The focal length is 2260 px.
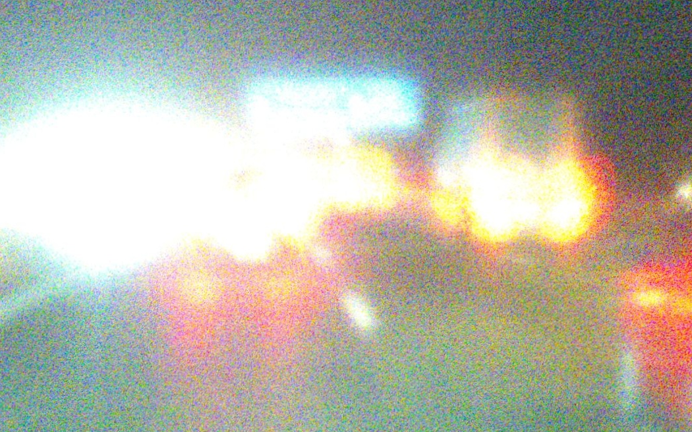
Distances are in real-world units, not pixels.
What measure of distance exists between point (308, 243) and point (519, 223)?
2984cm

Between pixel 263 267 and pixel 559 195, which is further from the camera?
pixel 559 195

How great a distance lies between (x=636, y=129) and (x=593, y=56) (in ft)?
7.62

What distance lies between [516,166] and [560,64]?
307 centimetres

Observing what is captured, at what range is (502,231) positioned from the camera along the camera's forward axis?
6343 centimetres

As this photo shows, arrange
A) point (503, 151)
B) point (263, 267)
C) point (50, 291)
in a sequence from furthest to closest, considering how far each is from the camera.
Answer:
point (503, 151)
point (263, 267)
point (50, 291)

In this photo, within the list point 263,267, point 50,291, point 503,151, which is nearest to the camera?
point 50,291

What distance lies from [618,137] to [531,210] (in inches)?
124

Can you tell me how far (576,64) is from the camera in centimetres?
6329

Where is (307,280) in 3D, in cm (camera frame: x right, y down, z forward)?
(-58, 98, 3432)

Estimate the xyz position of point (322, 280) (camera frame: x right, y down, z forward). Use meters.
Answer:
(-0.36, 0.98, 34.32)

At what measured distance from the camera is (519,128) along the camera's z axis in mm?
63255

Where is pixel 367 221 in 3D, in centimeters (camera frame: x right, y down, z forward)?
(32, 8, 3432)

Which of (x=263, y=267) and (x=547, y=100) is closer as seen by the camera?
(x=263, y=267)

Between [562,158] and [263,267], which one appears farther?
[562,158]

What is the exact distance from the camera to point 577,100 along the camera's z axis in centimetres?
6329

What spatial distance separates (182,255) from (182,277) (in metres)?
0.38

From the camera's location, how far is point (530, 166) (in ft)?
207

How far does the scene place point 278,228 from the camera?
3405 cm

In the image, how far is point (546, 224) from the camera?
208ft

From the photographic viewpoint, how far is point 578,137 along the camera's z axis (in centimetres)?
6325

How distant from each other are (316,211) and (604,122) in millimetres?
30099

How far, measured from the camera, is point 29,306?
2511 centimetres
